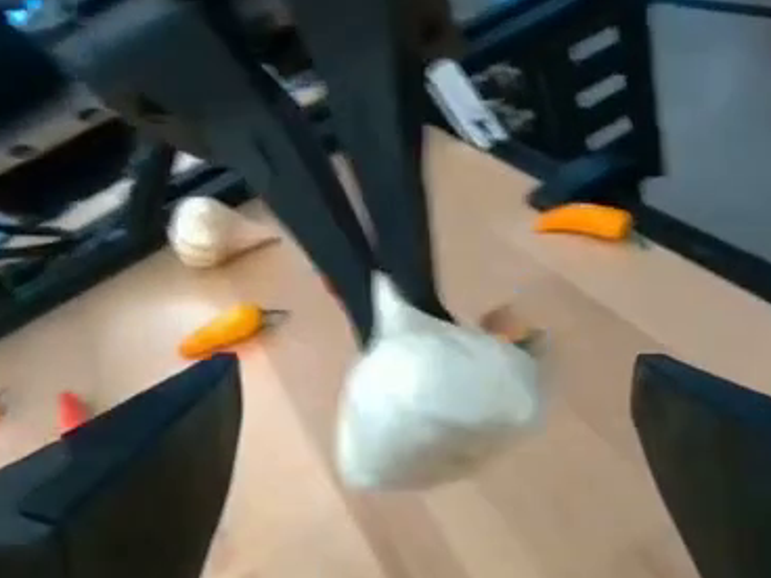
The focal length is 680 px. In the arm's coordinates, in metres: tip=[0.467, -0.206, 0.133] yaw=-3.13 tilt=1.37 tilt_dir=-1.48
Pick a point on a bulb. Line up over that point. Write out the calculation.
Bulb: pixel (430, 394)
Going straight down, the gripper lands at: (447, 393)
Gap right in the picture ≈ -0.002 m
Gap up in the picture ≈ -0.001 m
Picture right, in the arm's axes = (cos(yaw), sin(yaw)) = (cos(-3.13), sin(-3.13)) = (-1.000, -0.012)
Picture up, in the arm's axes = (-sin(yaw), cos(yaw)) = (0.012, -1.000)
Move = gap right · picture right + gap up · picture up = -0.002 · (-1.000, -0.012) + (-0.001) · (0.012, -1.000) = (0.002, 0.001) m
New position = tip + move = (0.467, -0.206) + (0.002, 0.001) = (0.469, -0.205) m
Distance to move = √(0.002² + 0.001²) = 0.002 m
Lined up already (within 0.02 m)? 0.002 < 0.02, so yes
